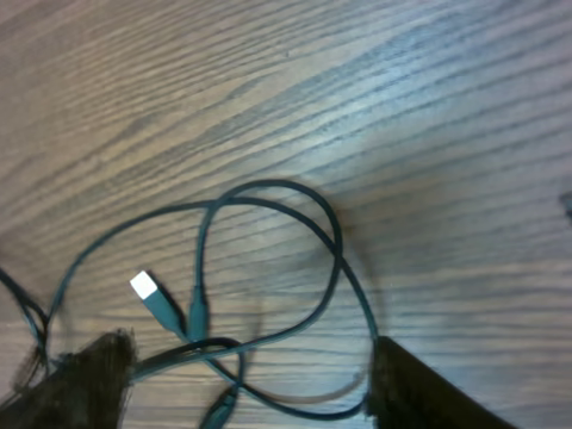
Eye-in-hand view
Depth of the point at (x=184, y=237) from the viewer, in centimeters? 23.7
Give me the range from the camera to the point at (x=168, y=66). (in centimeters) 22.1
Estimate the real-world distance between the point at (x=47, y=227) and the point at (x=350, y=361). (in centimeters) 22.5
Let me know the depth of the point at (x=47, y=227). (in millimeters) 264
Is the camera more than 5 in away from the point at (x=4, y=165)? Yes.
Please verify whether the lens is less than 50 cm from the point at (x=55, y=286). Yes.
